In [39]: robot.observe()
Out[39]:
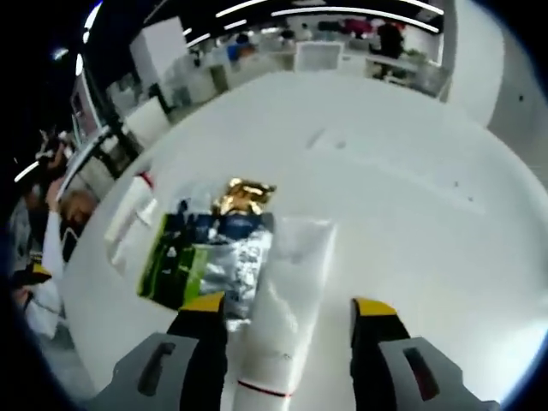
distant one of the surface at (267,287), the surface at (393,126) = surface at (393,126)
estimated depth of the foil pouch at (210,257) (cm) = 16.9
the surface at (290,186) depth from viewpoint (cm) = 21.4
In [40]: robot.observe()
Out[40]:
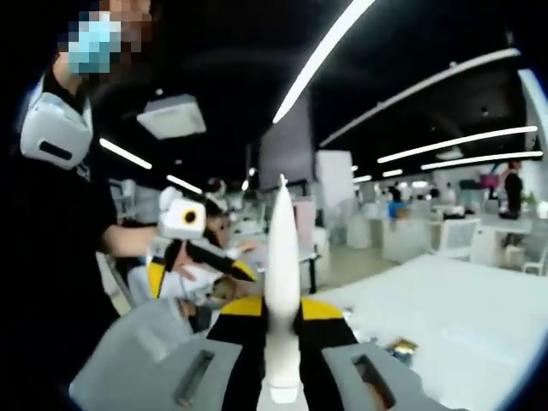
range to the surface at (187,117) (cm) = 212.4
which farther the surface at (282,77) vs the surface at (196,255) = surface at (282,77)
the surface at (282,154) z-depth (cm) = 81.7
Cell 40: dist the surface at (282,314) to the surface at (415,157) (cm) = 572.8
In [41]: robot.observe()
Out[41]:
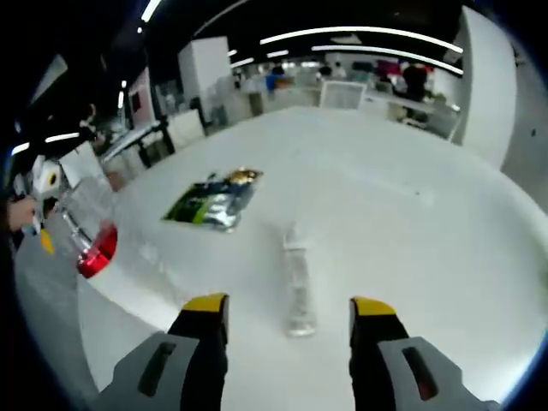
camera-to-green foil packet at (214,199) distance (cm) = 29.8
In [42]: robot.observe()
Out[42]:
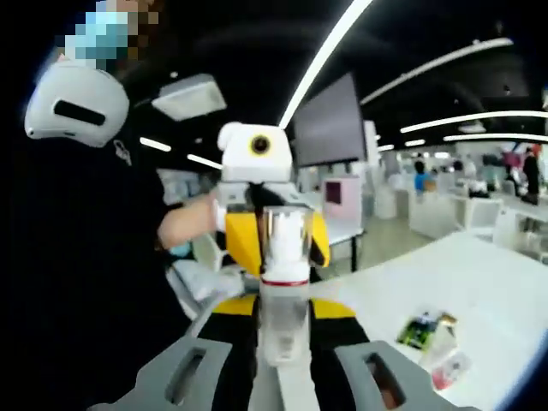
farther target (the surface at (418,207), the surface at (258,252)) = surface at (418,207)
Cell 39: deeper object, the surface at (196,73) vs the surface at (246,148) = surface at (196,73)
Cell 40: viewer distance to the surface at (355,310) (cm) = 50.3
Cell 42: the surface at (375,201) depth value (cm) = 361.6
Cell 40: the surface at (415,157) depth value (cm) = 405.5
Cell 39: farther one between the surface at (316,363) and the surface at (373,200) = surface at (373,200)
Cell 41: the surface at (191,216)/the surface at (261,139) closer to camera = surface at (191,216)
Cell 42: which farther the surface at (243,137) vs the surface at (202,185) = surface at (202,185)
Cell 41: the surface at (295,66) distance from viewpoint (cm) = 356.2
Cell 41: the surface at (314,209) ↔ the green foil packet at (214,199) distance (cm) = 17.0
